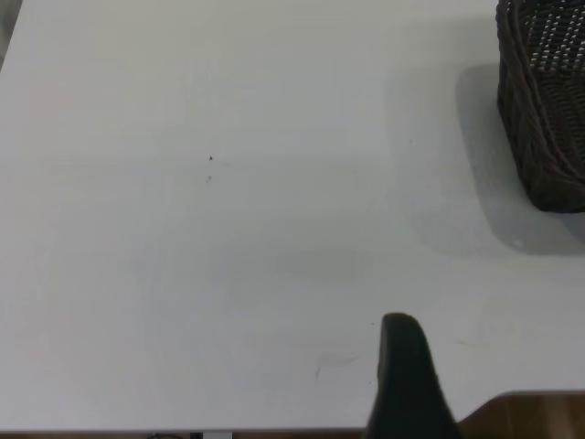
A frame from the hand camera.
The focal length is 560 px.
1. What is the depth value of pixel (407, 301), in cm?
Roughly 43.9 centimetres
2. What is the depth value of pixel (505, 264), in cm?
Roughly 45.4 centimetres
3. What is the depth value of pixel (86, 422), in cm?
Roughly 39.9 centimetres
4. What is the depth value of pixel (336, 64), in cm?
Roughly 55.2 centimetres
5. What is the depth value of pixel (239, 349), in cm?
Roughly 42.2 centimetres
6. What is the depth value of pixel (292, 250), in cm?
Roughly 46.1 centimetres
